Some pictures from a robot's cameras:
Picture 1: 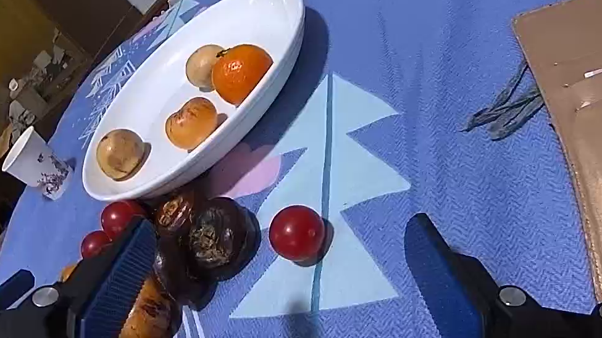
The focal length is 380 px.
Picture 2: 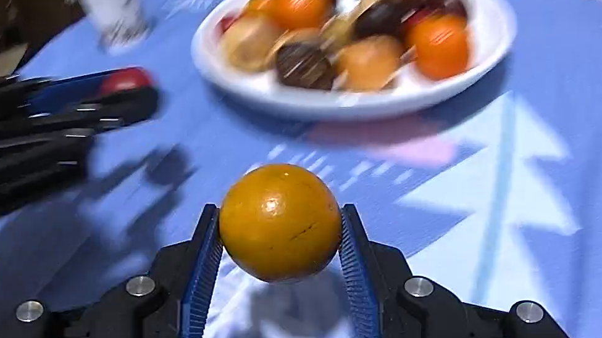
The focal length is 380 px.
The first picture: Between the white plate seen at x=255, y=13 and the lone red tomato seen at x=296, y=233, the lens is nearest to the lone red tomato.
